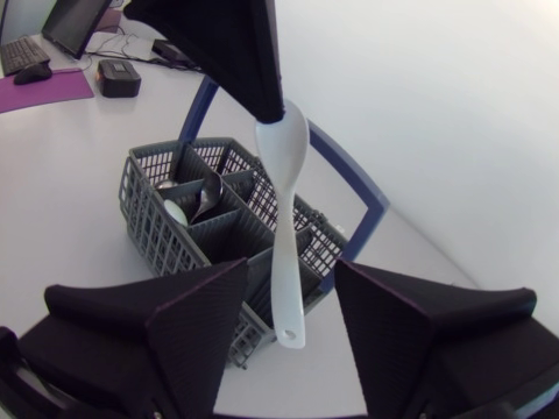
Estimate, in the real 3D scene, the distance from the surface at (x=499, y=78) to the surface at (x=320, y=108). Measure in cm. About 53.4 cm
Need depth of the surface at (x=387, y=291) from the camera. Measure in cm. About 7.2 cm
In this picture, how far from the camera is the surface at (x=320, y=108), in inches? About 29.7 in
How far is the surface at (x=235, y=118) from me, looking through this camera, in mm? About 706 mm
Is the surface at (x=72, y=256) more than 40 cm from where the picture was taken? No
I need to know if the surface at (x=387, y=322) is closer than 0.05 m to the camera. No
